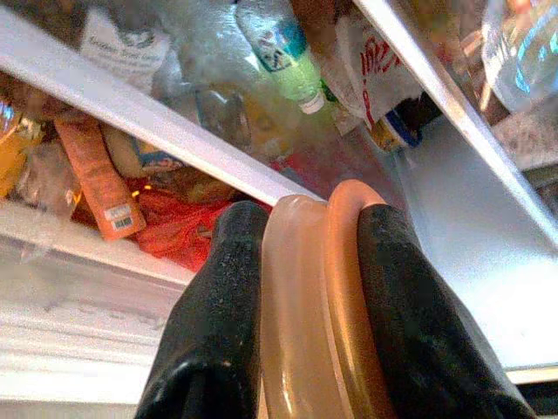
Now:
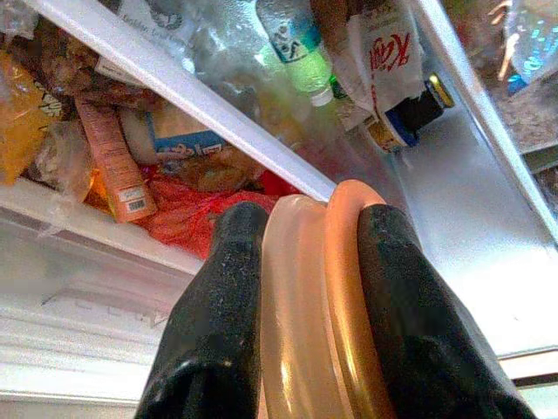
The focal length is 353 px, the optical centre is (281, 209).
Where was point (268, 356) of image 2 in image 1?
moved
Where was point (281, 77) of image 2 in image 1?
[268, 85]
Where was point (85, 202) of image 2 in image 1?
[73, 220]
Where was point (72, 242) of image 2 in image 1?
[63, 259]
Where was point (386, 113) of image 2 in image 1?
[385, 115]
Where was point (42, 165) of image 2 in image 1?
[23, 188]
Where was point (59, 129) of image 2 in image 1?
[38, 152]
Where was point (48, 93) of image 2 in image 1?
[24, 117]
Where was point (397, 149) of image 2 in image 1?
[399, 149]
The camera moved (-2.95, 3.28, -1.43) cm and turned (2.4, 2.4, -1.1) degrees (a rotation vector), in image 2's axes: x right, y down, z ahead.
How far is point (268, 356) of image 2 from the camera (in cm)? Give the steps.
In image 1: it moved, so can't triangulate
Estimated depth ≈ 6.9 cm
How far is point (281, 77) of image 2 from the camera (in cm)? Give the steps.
In image 1: (268, 85)
Lens distortion: small
Without the rotation = (268, 85) rotated by (-2.4, -2.4, 1.1) degrees = (256, 101)
Disparity in x = 256 - 281 = -25 px
Pixels from centre = 256 - 281 = -25 px
Depth = (focal length · move right - pixels from centre · move ahead) / disparity = (353 · (-2.95) - (-25) · (-1.43)) / (-25) = (-1041.35 - 35.75) / (-25) = -1077.1 / (-25) = 43.1 cm
